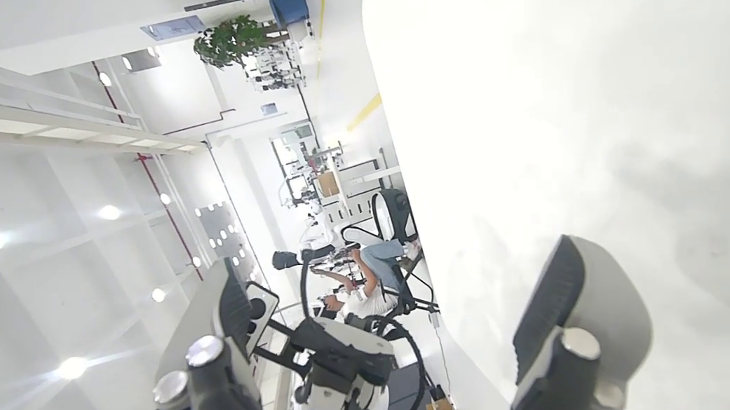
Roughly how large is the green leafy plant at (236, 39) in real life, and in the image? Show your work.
Physical size ≈ 110.5 cm
Edges: (200, 56), (262, 28)
Size in pixels = sqrt((262 - 200)^2 + (56 - 28)^2) = 68 px
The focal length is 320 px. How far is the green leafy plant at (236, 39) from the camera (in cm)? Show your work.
Depth = focal length * physical size / size in pixels = 320 * 110.5 / 68 = 520.0 cm
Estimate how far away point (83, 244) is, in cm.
435.0
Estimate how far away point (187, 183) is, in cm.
626.3
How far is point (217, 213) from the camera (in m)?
6.300
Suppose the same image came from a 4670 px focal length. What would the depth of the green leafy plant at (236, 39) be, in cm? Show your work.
Depth = focal length * physical size / size in pixels = 4670 * 110.5 / 68 = 7588.8 cm
